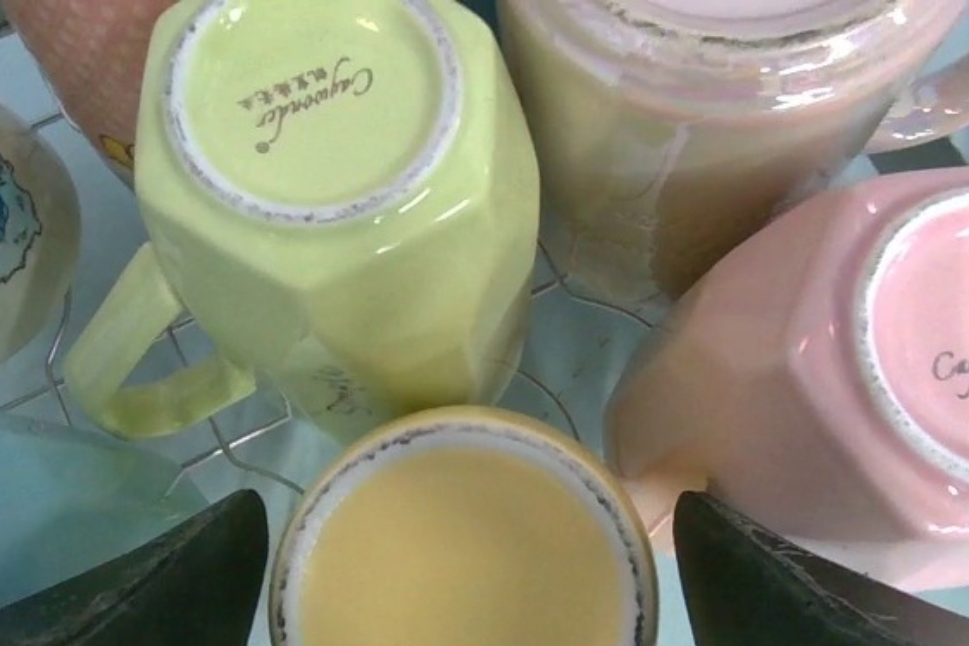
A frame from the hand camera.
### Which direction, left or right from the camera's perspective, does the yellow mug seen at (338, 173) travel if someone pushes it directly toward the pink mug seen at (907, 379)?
Right

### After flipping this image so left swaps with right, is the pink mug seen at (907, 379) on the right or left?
Left

